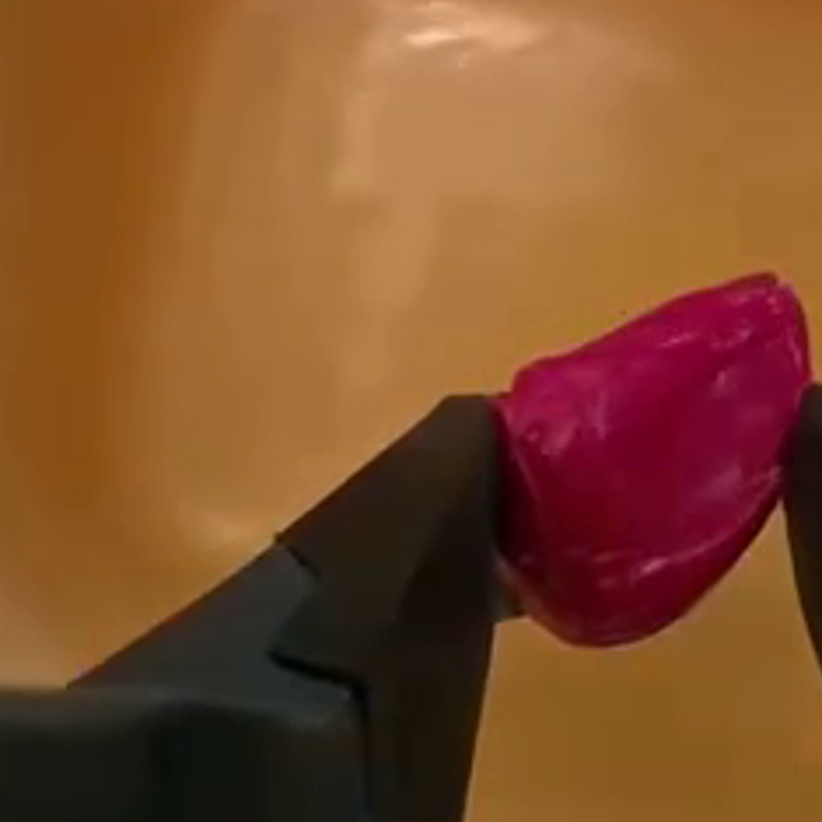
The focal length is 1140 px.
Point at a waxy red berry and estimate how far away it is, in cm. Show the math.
Position in the image: (645, 456)
Edge pixels: (502, 539), (799, 405)
Span in pixels = sqrt((799 - 502)^2 + (539 - 405)^2) = 326 px
Actual span ≈ 2.9 cm
Depth = focal length * actual span / span in pixels = 1140 * 2.9 / 326 = 10.1 cm
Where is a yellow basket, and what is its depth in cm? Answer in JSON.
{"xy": [96, 246], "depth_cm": 18.6}
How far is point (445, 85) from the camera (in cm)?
19.5
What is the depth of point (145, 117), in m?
0.187
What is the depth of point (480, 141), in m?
0.195
